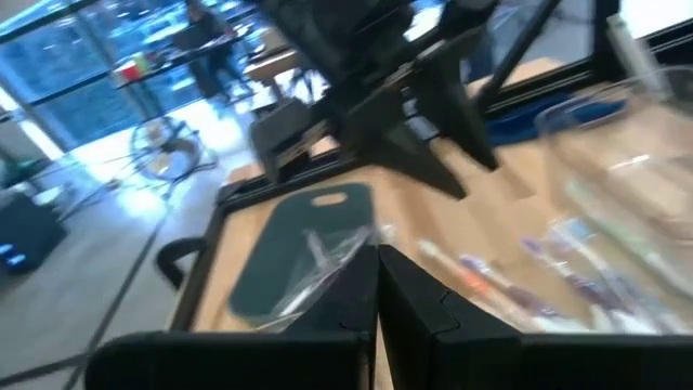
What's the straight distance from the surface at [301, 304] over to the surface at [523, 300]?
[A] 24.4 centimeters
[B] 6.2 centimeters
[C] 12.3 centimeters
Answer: [A] 24.4 centimeters
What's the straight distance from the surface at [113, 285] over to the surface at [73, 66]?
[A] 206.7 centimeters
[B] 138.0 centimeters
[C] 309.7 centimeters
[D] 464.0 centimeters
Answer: [C] 309.7 centimeters
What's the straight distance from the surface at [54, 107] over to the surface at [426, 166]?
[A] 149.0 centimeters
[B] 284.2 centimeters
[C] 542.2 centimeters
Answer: [C] 542.2 centimeters
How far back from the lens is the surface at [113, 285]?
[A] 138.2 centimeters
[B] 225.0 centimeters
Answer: [B] 225.0 centimeters
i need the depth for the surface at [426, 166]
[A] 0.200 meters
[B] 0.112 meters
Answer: [A] 0.200 meters
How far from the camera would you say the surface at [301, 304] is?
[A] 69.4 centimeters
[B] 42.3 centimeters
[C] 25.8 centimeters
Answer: [B] 42.3 centimeters
